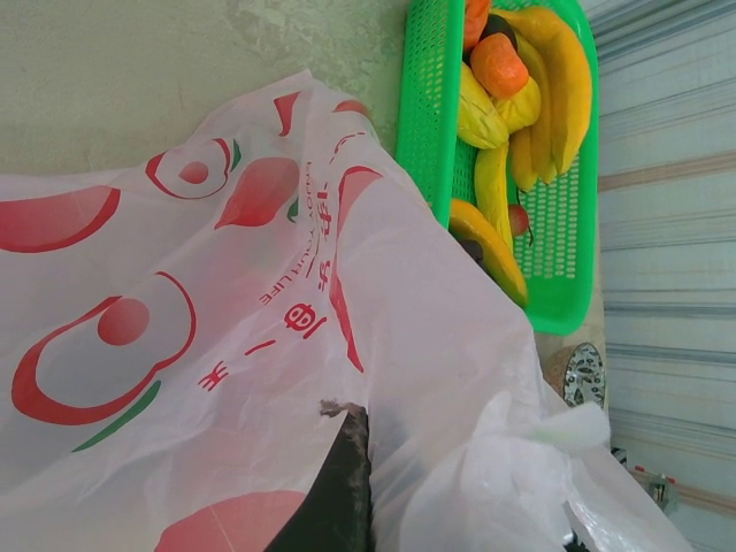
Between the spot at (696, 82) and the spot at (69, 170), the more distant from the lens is the spot at (696, 82).
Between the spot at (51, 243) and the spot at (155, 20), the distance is 16.7 cm.
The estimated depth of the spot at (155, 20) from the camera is 30.1 cm.
